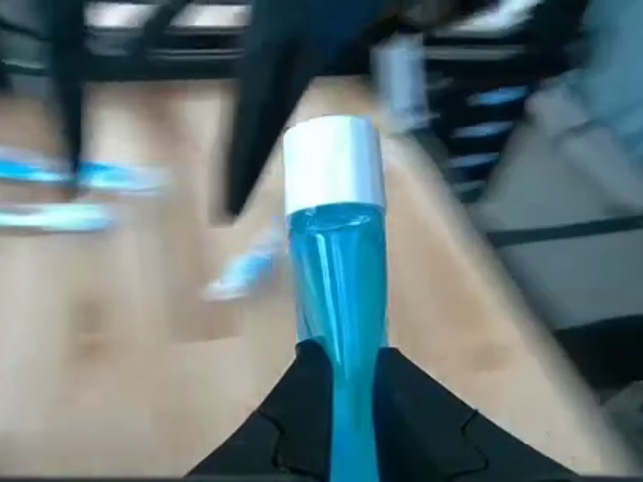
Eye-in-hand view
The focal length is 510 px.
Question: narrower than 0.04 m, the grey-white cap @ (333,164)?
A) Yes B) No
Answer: A

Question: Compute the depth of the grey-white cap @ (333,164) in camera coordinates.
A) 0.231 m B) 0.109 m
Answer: B

